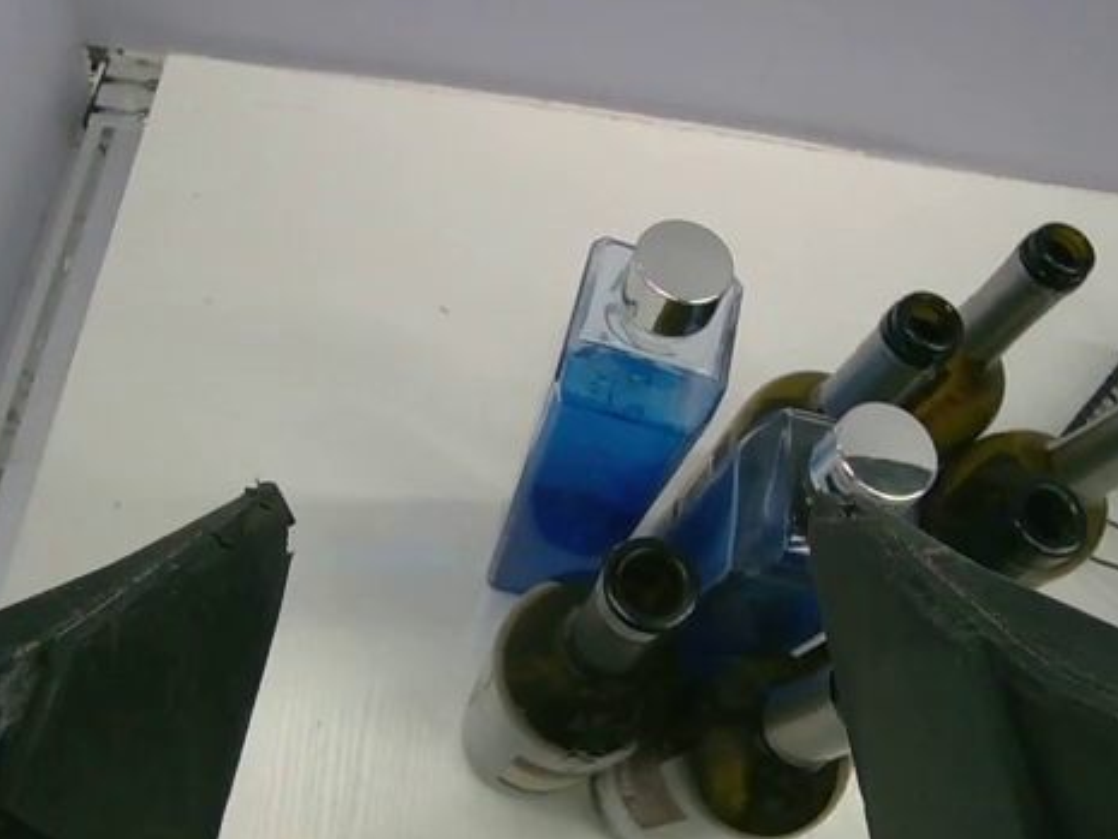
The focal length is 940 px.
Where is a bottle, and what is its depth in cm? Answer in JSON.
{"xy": [643, 371], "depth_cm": 33.6}
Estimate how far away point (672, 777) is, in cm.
37.1
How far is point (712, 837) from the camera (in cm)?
37.1
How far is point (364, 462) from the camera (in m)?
0.59
